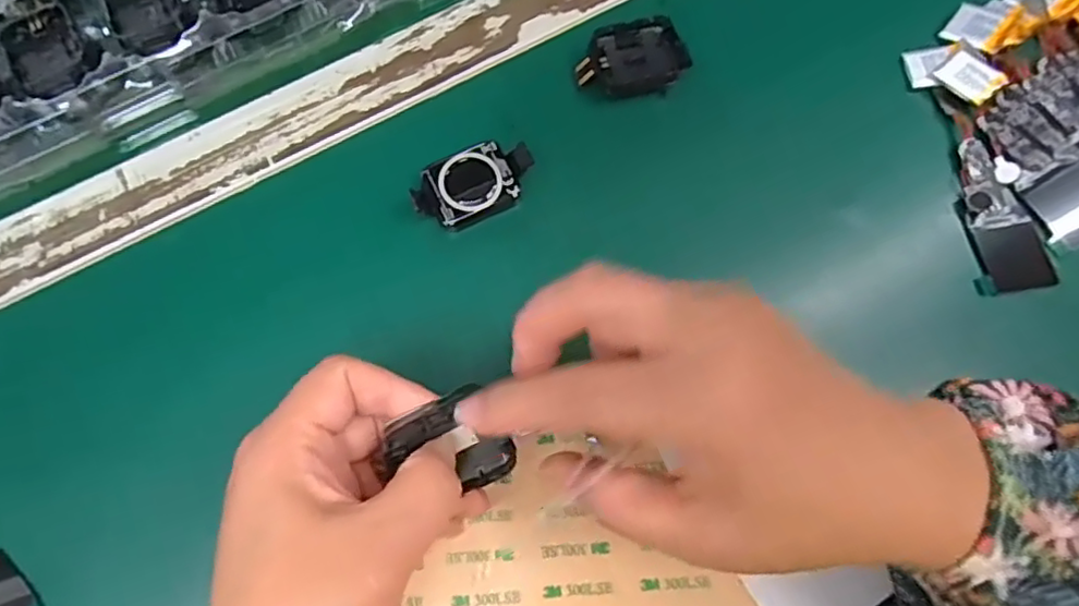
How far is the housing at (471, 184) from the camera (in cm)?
30.0
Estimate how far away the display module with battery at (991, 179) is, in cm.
29.8
